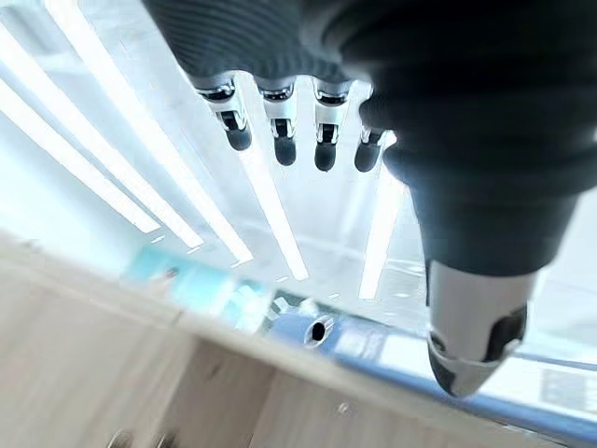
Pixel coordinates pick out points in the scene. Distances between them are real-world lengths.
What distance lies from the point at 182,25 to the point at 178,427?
0.308 m

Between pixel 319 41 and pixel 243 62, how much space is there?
0.026 meters

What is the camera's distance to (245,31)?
7.1 centimetres

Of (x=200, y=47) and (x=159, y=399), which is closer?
(x=200, y=47)

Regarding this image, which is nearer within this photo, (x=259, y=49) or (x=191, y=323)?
(x=259, y=49)

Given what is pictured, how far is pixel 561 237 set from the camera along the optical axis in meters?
0.063

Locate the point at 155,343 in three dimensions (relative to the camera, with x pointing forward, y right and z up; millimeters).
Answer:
(239, -122, -82)

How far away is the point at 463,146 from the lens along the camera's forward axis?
5.5 cm

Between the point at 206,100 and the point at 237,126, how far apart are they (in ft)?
0.089

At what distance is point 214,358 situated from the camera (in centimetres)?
29.8

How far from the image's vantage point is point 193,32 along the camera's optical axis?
74mm

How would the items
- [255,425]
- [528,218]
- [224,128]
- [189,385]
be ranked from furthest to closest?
[255,425]
[189,385]
[224,128]
[528,218]

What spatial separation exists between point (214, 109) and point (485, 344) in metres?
0.144

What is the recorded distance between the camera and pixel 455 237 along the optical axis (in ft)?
0.219

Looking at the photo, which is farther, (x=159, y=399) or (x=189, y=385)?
(x=189, y=385)

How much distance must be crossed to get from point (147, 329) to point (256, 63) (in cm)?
22.1

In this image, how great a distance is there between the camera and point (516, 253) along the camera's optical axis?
0.205ft

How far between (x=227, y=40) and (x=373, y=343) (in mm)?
249

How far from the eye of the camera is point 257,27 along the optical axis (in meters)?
0.070

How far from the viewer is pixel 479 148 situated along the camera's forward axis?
0.054 metres

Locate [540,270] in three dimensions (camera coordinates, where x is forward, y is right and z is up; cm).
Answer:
(6.5, 5.2, -0.6)

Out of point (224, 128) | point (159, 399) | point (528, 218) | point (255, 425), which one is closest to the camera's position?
point (528, 218)

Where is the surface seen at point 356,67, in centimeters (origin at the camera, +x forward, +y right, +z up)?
(6.3, 1.1, 3.7)
